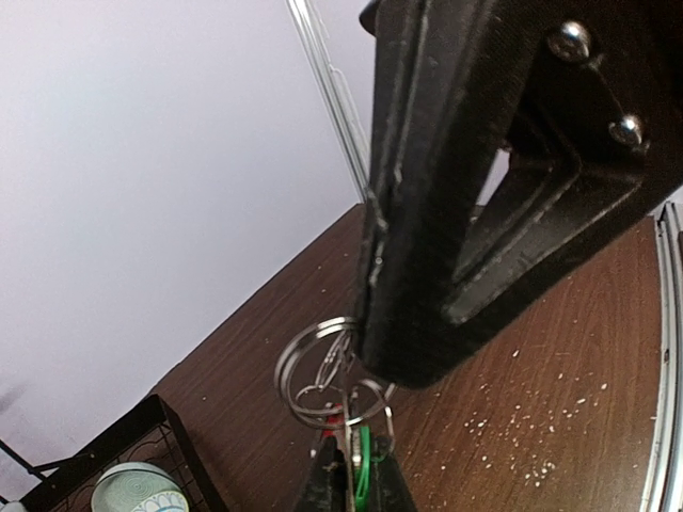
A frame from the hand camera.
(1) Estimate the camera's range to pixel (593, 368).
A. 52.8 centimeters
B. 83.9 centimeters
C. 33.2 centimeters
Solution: C. 33.2 centimeters
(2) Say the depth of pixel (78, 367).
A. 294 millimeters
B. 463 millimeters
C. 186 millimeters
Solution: B. 463 millimeters
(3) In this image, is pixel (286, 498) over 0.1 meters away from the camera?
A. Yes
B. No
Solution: A. Yes
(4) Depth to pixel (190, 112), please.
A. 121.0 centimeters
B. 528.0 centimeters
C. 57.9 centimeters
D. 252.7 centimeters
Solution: C. 57.9 centimeters
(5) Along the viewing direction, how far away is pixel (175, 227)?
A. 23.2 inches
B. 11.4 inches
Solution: A. 23.2 inches
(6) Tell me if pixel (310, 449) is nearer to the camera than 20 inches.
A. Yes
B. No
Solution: A. Yes
